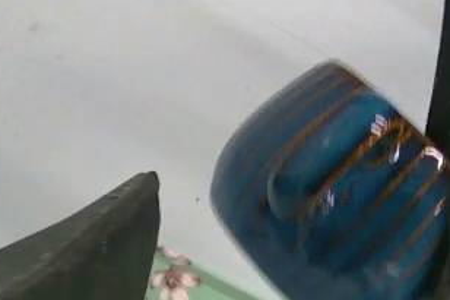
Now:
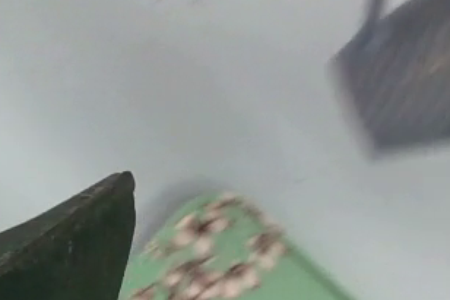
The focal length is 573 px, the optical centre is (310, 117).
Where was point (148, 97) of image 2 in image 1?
[1, 149]
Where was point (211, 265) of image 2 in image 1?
out of view
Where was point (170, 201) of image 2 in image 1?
hidden
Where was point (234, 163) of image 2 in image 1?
hidden
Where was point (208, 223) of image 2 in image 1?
hidden
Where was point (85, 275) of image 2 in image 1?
on the gripper
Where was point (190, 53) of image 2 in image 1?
[41, 89]
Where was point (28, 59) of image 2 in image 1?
out of view
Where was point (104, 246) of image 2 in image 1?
on the gripper
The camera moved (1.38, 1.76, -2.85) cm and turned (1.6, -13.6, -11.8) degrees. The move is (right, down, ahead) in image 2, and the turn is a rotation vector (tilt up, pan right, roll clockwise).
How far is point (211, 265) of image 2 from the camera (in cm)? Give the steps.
Match in image 1: out of view, so can't triangulate
Depth ≈ 48.3 cm
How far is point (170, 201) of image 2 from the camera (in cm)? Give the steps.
Match in image 1: hidden, so can't triangulate
Depth ≈ 49.0 cm
